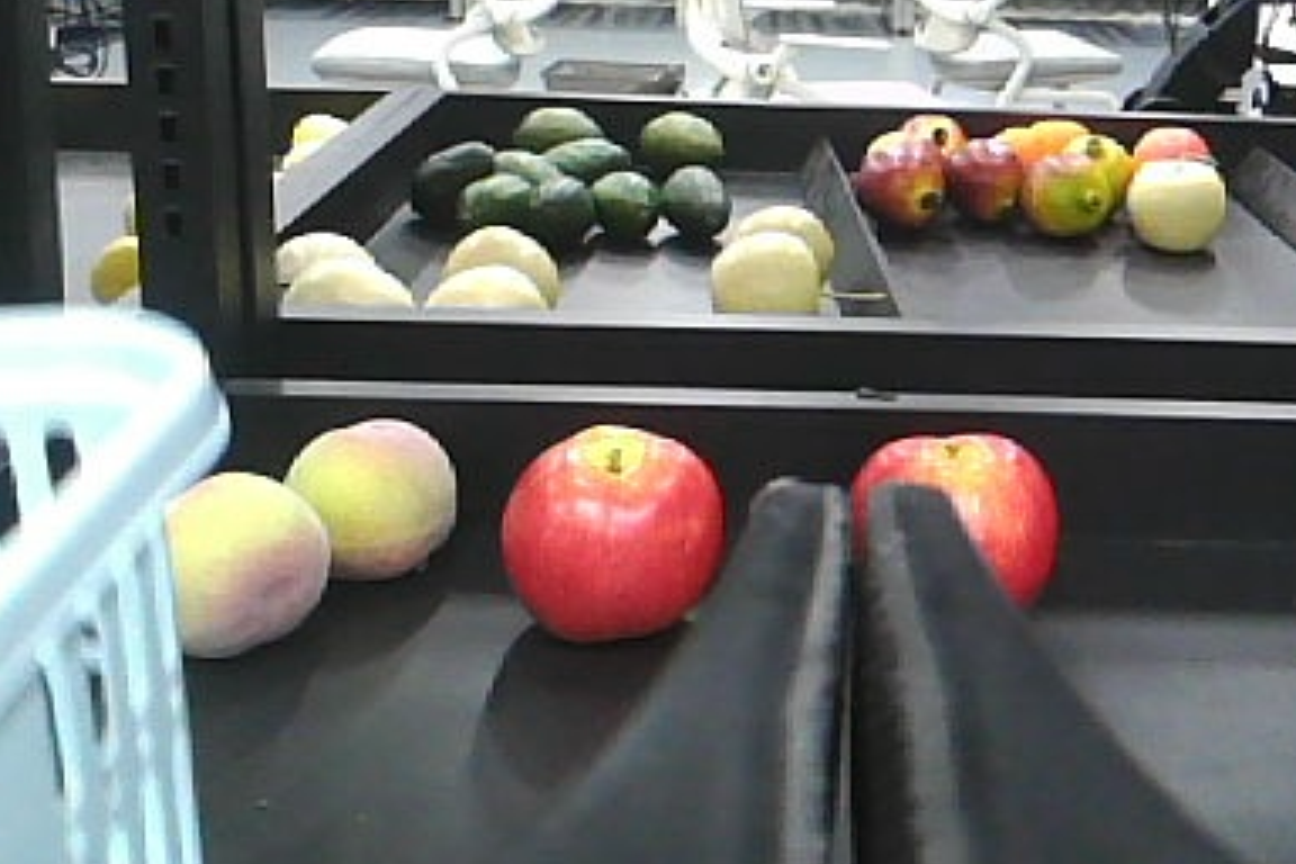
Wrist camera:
Operator: What is the 3D position of the bright apple relative to the camera, given as x, y, z in inches with axes x right, y up, z backward?
Robot: (-4.0, -5.3, -28.1)
